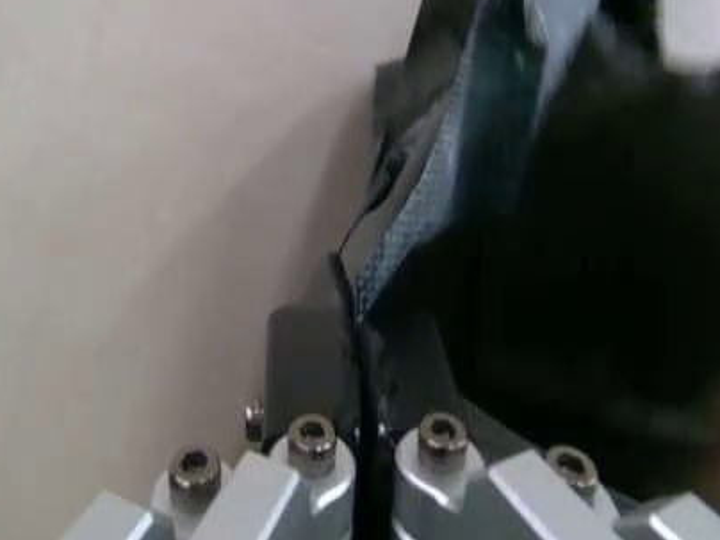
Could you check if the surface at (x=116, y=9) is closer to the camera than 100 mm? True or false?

False

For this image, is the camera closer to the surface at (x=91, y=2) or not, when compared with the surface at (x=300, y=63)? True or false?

True

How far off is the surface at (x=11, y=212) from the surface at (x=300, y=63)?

163 mm

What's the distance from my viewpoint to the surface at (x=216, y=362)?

352 mm

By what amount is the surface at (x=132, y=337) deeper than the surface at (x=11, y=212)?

46 mm

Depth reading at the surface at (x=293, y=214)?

340 mm

